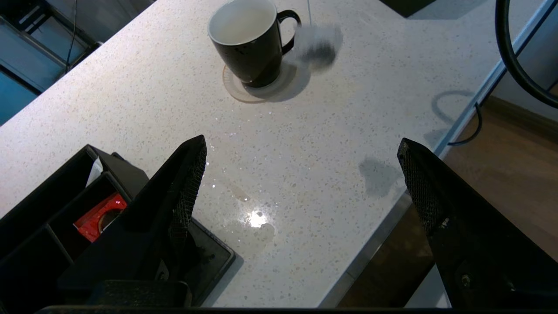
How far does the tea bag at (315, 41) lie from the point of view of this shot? 44.7 cm
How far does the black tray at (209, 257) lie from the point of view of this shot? 32.7 cm
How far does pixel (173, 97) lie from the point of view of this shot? 45.4 cm
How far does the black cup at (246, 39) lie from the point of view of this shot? 35.6 cm
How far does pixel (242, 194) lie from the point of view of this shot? 35.9 cm
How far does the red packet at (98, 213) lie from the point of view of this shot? 30.7 cm
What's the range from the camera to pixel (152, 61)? 50.0 cm
